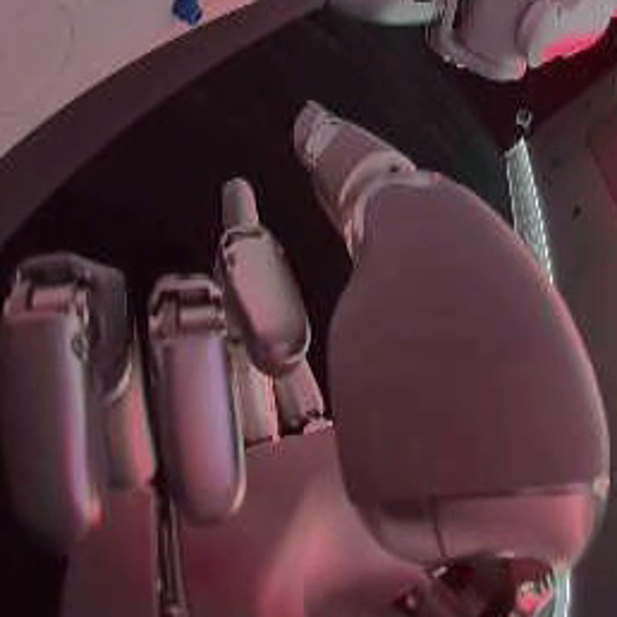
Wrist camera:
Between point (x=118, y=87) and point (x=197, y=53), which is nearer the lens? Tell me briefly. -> That would be point (x=118, y=87).
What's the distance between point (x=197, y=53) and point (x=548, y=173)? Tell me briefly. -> Somewhere around 235.9 cm.
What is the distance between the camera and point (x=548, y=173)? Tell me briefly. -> About 176.0 cm.
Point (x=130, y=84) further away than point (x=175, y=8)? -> Yes
